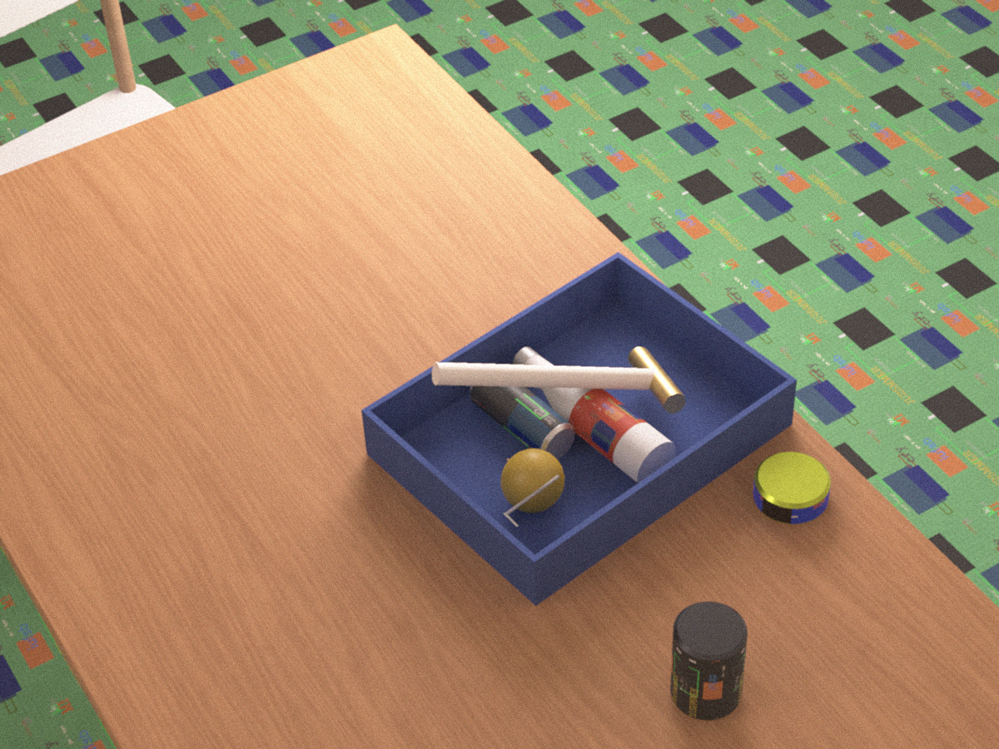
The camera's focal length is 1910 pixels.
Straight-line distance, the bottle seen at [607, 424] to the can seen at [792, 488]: 0.22 meters.
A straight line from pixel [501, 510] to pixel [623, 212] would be 1.54 meters long.
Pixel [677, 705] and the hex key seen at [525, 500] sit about 0.29 meters from each other.
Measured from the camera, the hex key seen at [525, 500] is 2.10 meters away.
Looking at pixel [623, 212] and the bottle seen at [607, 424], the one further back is pixel [623, 212].
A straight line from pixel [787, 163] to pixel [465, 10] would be 0.83 meters long.
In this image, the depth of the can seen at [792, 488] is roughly 2.13 meters.
